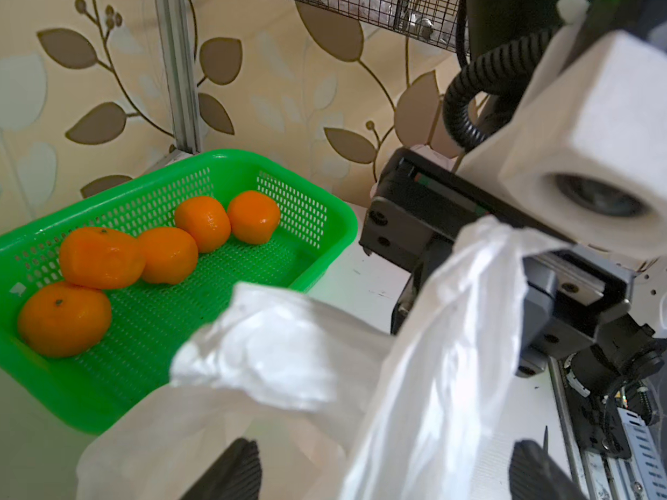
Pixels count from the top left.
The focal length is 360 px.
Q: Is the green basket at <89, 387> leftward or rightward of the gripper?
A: Measured against the claw, the green basket lies left.
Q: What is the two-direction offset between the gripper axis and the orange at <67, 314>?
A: The sideways and vertical offset from the gripper's axis to the orange at <67, 314> is 32 cm left and 13 cm down.
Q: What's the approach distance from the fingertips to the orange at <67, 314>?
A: The approach-axis offset between the TCP and the orange at <67, 314> is 24 cm.
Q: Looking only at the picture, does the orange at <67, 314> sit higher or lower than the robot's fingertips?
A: The orange at <67, 314> is higher in the picture.
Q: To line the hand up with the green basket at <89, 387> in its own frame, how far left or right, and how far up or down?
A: Aligning the claw with the green basket at <89, 387> in the gripper's frame takes 30 cm left and 19 cm down.
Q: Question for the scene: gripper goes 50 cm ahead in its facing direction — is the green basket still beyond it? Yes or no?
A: No
